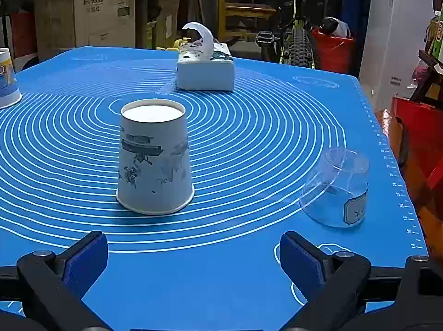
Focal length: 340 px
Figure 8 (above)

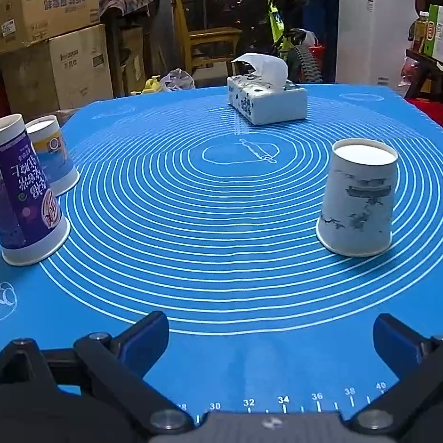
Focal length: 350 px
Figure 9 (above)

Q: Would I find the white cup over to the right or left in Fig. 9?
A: right
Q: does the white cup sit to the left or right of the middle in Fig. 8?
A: left
